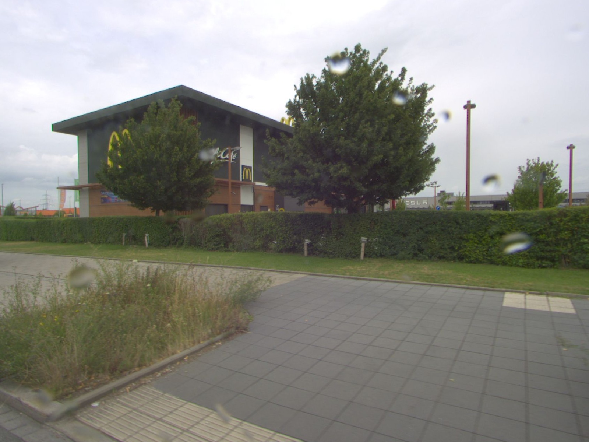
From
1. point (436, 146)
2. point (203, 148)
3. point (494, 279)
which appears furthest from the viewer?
point (203, 148)

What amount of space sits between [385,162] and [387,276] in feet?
13.1

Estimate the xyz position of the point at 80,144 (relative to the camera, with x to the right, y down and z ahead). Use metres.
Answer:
(-18.59, -6.36, 31.53)

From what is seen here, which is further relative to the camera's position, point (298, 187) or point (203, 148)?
point (203, 148)

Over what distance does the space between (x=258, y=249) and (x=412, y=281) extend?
7435 mm

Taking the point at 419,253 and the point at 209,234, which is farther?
the point at 209,234

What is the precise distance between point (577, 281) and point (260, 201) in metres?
26.5

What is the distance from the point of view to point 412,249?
34.1 ft

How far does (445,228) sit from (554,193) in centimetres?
1916

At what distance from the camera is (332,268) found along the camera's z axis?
8.87 meters

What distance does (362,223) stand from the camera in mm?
10868

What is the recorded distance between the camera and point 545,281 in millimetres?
6919

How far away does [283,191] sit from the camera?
10901 mm

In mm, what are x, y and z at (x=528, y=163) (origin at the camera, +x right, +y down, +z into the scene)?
(16323, -3832, 25238)

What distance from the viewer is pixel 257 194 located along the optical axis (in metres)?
31.6

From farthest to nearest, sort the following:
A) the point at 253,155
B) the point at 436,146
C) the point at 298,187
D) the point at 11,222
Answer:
the point at 253,155, the point at 11,222, the point at 436,146, the point at 298,187

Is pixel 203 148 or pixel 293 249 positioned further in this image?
pixel 203 148

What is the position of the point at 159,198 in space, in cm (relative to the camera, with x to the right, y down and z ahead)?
(-603, -95, 1612)

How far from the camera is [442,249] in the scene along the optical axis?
33.1ft

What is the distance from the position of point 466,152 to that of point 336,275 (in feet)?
32.5

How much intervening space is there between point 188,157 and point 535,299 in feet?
48.6

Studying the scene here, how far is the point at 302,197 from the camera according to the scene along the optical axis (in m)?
10.1

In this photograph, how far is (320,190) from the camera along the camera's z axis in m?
10.1
